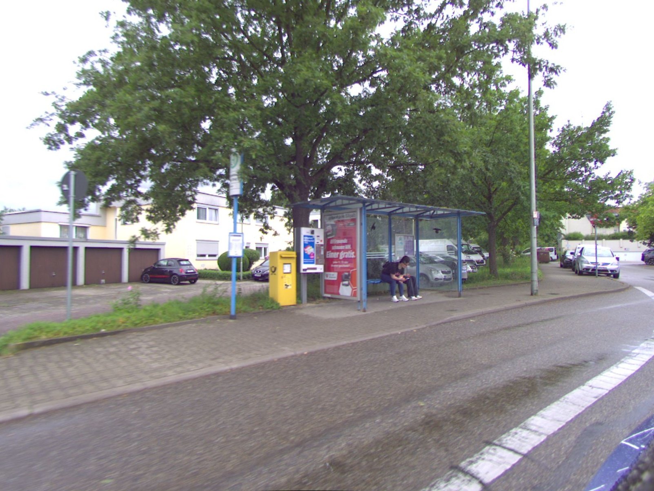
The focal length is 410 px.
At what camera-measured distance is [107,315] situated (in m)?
7.51

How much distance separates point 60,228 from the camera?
30.2 metres

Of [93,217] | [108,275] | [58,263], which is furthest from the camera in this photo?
[93,217]

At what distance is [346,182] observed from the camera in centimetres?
1492

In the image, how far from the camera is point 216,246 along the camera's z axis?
31060mm

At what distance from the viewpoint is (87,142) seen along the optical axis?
9.47 metres

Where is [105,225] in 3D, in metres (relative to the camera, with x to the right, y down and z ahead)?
(-18.51, -1.59, 32.99)

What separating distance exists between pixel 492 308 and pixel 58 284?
2080cm

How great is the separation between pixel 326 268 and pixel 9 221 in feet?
105

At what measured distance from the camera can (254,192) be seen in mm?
16588

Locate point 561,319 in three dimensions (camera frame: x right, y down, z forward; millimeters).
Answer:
(4549, 1384, 8141)

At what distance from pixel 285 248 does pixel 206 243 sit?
878 inches

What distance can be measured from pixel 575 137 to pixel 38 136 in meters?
18.0

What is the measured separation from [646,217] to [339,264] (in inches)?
1583

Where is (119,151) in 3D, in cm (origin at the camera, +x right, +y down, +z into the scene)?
(-499, -218, 950)

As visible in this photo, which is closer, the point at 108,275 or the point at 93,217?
the point at 108,275

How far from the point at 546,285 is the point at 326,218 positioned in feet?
29.1

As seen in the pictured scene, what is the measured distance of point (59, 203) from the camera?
9.15m

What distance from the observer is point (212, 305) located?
26.6ft

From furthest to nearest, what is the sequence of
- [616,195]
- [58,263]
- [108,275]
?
1. [108,275]
2. [58,263]
3. [616,195]

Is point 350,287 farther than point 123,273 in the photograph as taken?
No

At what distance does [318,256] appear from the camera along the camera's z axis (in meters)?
9.70

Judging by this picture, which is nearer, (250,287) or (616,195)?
(250,287)
